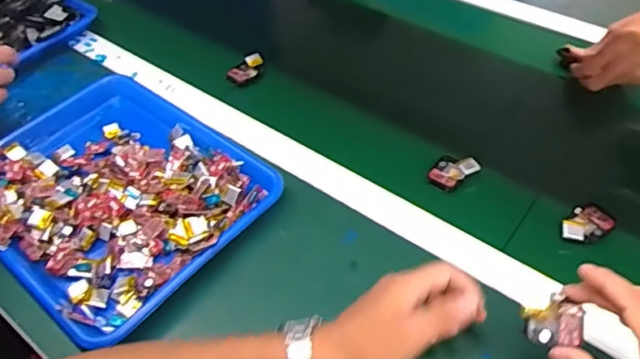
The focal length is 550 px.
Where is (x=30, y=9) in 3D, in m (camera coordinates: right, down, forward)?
(-0.432, -0.255, 0.825)

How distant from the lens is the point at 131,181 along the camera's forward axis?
1.987 feet

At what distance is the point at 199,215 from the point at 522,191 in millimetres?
347

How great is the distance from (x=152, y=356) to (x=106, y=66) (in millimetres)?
509

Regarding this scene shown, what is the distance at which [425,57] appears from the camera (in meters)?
1.747

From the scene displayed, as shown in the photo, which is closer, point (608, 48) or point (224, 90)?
point (608, 48)

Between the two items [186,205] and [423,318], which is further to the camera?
[186,205]

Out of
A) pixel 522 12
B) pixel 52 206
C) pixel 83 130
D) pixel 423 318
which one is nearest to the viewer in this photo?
pixel 423 318

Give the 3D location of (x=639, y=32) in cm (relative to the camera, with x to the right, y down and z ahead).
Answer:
(38.4, -17.7, 63.2)

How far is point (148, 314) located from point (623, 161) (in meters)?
0.957

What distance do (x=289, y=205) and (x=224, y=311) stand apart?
0.123 meters

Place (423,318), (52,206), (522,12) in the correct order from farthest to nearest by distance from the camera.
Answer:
(522,12)
(52,206)
(423,318)

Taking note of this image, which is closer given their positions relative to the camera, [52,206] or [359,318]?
[359,318]

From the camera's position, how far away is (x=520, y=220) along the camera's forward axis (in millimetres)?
569

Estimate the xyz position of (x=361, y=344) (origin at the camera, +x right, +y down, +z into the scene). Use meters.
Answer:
(0.031, 0.120, 0.405)

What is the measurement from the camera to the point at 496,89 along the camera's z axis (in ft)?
5.666

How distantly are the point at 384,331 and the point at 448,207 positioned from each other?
221 mm

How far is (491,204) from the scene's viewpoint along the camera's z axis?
0.585 metres

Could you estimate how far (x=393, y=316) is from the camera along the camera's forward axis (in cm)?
40.4

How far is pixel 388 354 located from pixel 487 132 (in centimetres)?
153.2

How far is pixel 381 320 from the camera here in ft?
1.333

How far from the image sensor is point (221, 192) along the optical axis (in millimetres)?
586

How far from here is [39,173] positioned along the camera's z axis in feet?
2.080
